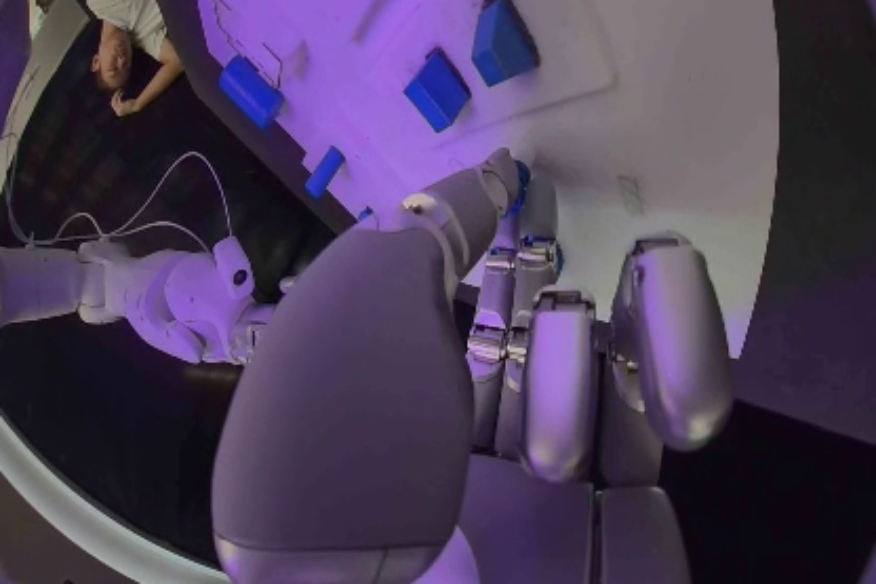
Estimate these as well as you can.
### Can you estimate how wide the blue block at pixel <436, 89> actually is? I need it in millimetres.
Around 20 mm across.

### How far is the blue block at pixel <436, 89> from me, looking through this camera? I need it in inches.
The camera is 4.0 in from the blue block at pixel <436, 89>.

